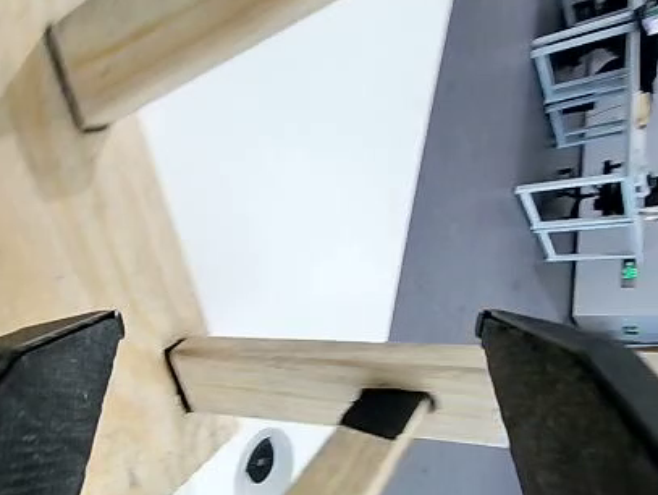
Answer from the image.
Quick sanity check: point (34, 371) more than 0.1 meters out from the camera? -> nope
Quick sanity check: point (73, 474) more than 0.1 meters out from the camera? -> nope
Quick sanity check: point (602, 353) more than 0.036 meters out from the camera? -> yep
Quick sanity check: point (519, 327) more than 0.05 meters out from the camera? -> yep
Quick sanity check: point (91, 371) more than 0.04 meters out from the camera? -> yep
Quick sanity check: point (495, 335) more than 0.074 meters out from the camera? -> yep
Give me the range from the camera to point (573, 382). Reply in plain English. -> From where the picture was taken, point (573, 382) is about 0.070 meters away.
